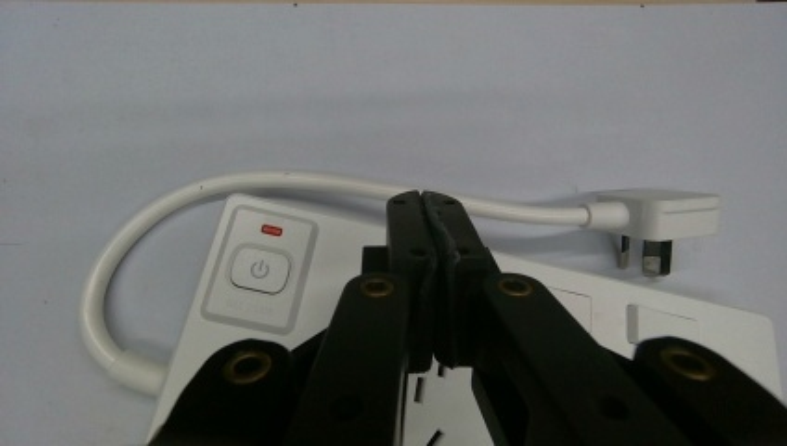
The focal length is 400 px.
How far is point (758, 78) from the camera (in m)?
0.232
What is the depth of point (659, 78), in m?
0.220
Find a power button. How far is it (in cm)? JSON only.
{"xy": [260, 264], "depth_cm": 13.0}
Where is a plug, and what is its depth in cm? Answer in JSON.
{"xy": [670, 214], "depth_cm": 15.2}
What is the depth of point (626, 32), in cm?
22.7
